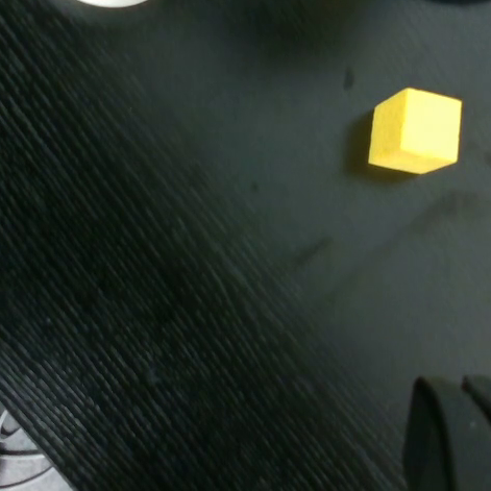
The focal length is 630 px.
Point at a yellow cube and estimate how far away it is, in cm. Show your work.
Location: (414, 129)
Endpoints: (371, 125), (459, 136)
Apparent size = sqrt((459 - 371)**2 + (136 - 125)**2) = 89 px
Actual size ~ 4.8 cm
Distance from the camera = focal length * actual size / apparent size = 630 * 4.8 / 89 = 34.0 cm
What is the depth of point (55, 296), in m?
0.31
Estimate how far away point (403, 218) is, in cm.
37.1
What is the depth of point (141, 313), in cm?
32.4
